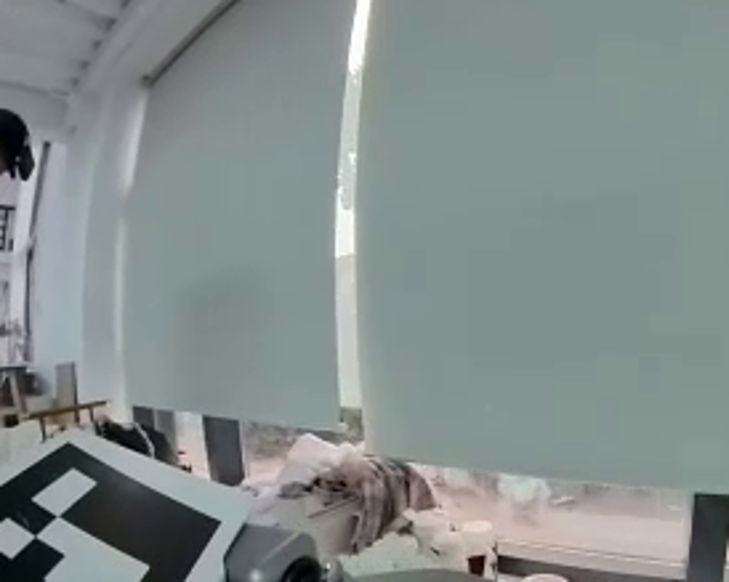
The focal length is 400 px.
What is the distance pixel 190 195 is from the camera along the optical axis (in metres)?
1.88

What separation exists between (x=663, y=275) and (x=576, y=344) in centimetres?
21.4

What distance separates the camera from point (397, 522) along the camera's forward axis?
787 millimetres

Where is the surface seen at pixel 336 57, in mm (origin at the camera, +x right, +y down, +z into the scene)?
(-122, -744, 1310)

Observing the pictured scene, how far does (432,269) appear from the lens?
946mm

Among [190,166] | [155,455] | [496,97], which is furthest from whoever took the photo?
[190,166]

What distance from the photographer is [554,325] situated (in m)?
0.73

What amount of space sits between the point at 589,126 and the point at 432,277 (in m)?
0.47

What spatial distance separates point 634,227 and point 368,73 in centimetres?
89.0

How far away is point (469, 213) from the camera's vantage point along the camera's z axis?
897 millimetres

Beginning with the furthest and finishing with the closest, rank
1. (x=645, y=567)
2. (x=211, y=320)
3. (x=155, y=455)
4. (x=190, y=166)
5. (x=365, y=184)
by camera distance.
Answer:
(x=190, y=166), (x=211, y=320), (x=155, y=455), (x=365, y=184), (x=645, y=567)

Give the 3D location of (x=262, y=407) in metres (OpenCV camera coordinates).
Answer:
(-0.352, 0.373, 1.359)

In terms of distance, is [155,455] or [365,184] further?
[155,455]

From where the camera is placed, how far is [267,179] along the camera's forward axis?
1453 mm

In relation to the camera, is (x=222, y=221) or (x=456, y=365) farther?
(x=222, y=221)

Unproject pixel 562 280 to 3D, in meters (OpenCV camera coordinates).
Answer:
(0.378, -0.034, 0.730)

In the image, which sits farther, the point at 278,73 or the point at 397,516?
the point at 278,73

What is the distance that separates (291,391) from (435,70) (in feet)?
3.21

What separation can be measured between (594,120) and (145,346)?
7.243 feet

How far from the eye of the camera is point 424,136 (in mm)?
1018

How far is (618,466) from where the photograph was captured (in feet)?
1.95

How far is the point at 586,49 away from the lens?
76.1 cm

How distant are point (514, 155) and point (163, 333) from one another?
1.75 m
